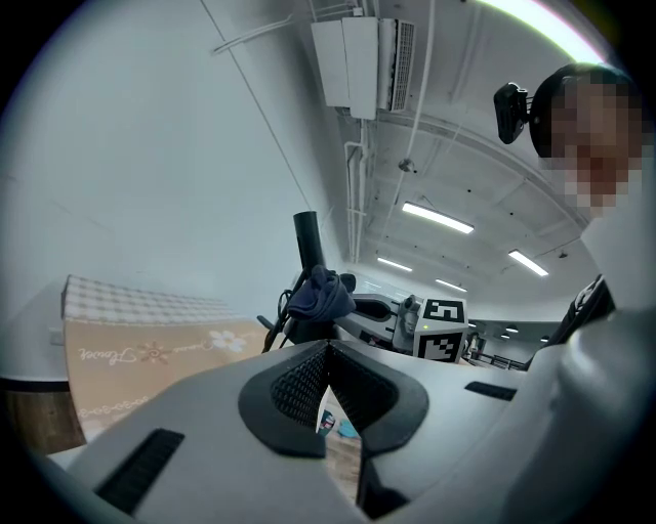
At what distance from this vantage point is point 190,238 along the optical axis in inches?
30.87

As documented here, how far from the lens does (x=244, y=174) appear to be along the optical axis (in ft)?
3.259

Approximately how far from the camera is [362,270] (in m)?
5.585

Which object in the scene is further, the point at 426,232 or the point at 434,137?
the point at 426,232

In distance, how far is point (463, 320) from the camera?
0.474 ft

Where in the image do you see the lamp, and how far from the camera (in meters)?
(306,241), 0.263 meters

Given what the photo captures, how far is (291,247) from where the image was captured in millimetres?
2075

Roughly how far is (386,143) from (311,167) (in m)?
1.401

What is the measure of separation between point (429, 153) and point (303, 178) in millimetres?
2017

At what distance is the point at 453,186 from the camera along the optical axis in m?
2.166

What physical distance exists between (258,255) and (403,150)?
2663 millimetres

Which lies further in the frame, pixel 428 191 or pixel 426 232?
pixel 426 232

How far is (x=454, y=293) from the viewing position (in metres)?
4.808

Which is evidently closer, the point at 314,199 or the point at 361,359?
the point at 361,359

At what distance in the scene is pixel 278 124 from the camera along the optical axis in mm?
1038

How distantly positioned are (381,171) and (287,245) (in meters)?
2.327

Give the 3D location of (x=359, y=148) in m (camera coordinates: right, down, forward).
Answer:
(0.420, -1.500, 1.739)

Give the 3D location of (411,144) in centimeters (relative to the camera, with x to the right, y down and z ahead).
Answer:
(95.0, -133.8, 136.7)
